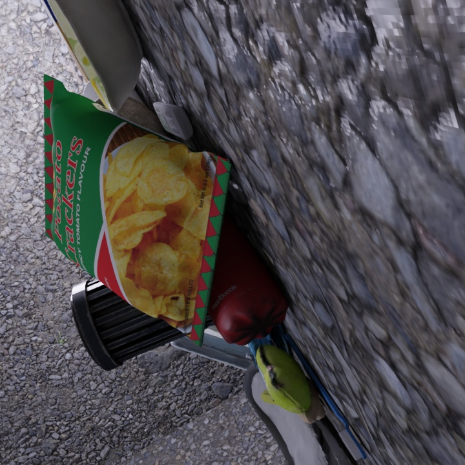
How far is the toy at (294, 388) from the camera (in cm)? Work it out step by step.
Edge pixels: (260, 345), (312, 423)
Real size ≈ 11.1 cm
Size in pixels = √((312 - 260)² + (423 - 345)²) = 94 px
Focal length ≈ 590 px
Depth = focal length × real size / size in pixels = 590 × 11.1 / 94 = 69.7 cm
